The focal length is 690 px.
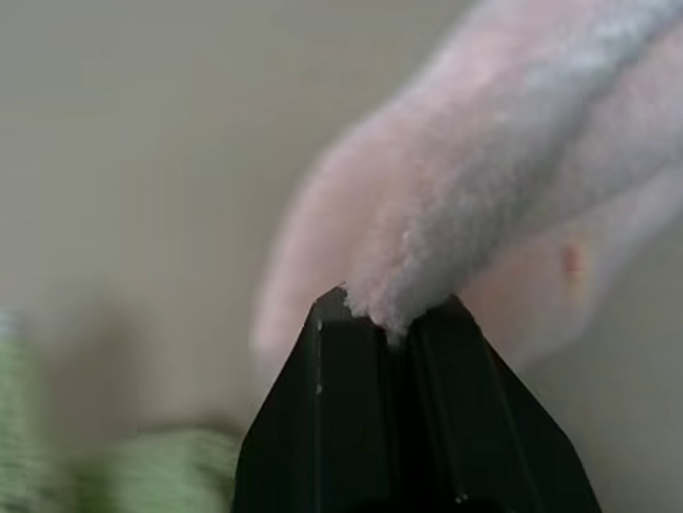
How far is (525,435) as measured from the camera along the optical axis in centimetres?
6.7

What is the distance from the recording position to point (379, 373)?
7.1cm

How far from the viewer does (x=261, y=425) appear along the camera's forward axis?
0.232ft

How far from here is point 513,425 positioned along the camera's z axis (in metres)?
0.068

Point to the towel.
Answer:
(565, 124)

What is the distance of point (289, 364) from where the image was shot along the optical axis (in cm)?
7.5

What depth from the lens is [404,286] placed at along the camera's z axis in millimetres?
79

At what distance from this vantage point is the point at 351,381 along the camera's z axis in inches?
2.75
